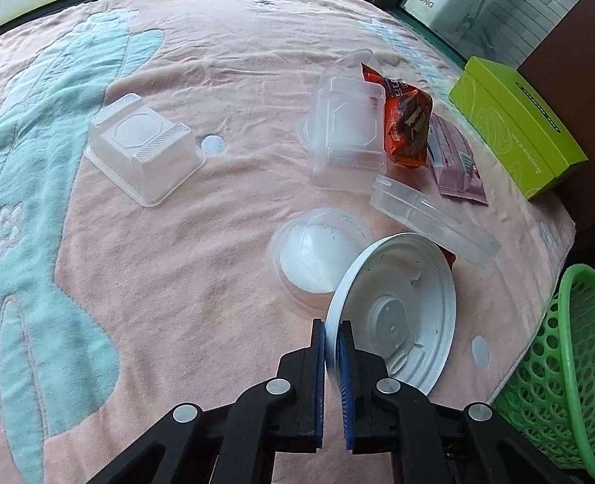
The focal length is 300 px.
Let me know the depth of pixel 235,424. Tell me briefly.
It's roughly 6.2 cm from the lens.
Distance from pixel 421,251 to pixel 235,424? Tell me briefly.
Around 12.2 cm, point to point.
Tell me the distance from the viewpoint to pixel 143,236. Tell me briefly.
Close to 15.9 cm.
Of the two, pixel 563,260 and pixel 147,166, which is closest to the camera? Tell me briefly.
That's pixel 147,166.
